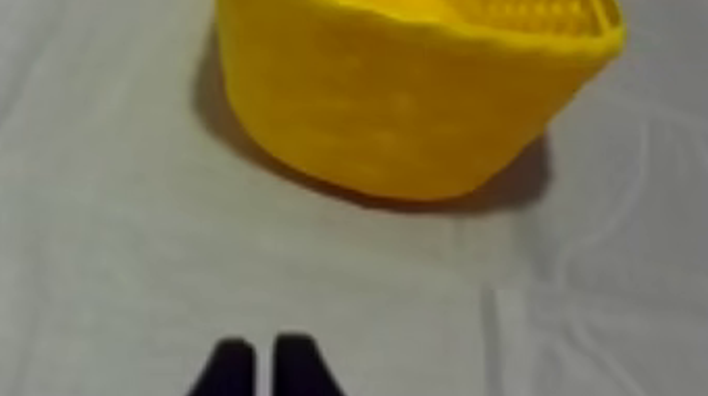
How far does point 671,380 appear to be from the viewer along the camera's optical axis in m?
0.347

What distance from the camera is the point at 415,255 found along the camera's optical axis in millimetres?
356

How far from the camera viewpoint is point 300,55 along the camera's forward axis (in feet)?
1.007

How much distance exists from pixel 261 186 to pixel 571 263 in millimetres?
152

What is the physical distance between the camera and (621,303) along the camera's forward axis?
0.371 metres

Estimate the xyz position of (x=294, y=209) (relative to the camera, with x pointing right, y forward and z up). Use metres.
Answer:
(-0.026, 0.354, -0.005)

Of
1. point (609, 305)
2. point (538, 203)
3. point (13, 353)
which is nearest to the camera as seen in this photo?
point (13, 353)

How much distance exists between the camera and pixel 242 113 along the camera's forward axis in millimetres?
357

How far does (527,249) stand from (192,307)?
0.532ft

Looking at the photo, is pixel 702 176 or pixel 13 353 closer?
pixel 13 353

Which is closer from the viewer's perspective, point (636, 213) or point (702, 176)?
point (636, 213)

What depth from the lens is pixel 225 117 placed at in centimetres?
38.2

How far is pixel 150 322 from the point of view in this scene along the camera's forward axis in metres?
0.296

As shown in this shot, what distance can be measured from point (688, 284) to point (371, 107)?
0.199 metres

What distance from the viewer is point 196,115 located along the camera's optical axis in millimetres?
377

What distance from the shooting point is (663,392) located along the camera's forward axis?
0.341 m

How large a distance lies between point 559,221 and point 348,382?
15.3 cm

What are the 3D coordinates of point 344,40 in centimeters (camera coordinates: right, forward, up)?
(-0.3, 29.4, 5.8)

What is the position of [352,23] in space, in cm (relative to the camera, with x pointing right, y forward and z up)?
(0.0, 28.7, 6.3)

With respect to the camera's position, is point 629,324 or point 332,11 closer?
point 332,11

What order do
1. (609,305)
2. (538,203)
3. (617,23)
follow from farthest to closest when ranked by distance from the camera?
(538,203), (609,305), (617,23)

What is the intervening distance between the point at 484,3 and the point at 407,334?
23.2 centimetres

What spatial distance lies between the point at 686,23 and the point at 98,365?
52.1cm
